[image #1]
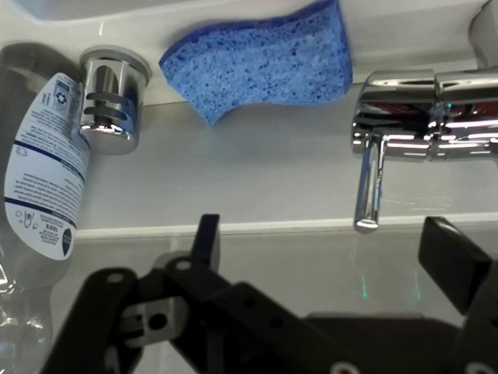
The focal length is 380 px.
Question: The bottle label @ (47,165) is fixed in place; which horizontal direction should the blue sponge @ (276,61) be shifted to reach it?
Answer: Left

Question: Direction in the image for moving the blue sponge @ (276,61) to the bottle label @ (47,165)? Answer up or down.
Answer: Down

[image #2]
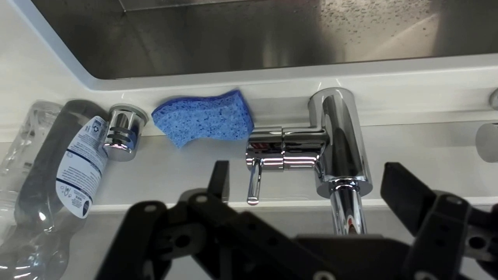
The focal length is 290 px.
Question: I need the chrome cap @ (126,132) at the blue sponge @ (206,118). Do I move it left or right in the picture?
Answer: Right

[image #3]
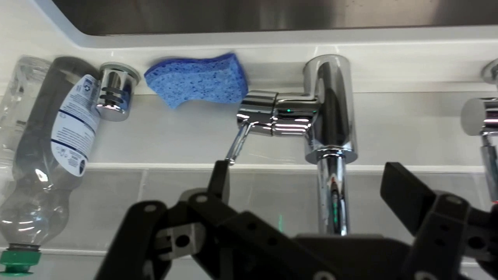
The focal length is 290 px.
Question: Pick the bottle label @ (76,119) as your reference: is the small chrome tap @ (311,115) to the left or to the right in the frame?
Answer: Right

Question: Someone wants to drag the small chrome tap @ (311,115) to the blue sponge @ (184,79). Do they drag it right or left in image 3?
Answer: Left

